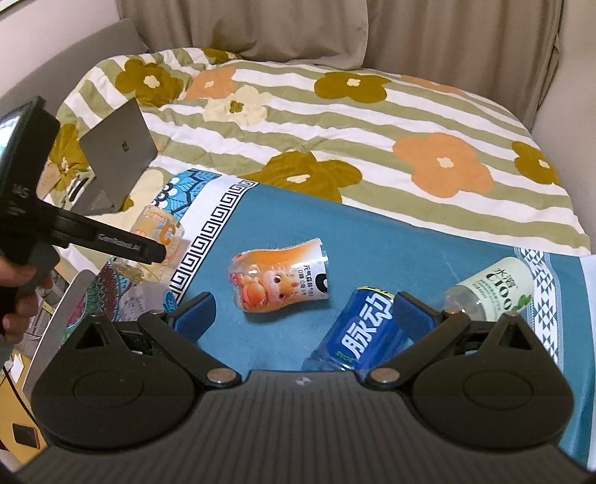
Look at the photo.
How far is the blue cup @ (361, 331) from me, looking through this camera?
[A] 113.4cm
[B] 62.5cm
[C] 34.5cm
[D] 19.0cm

D

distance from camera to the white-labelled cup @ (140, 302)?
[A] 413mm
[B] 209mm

B

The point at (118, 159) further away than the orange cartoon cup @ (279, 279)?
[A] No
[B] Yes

B

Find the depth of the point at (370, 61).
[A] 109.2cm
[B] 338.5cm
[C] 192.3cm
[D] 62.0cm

A

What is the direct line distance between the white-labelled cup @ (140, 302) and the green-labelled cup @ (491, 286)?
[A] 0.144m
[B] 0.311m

B

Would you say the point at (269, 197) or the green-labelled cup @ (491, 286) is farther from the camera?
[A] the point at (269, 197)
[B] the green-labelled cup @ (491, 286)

A

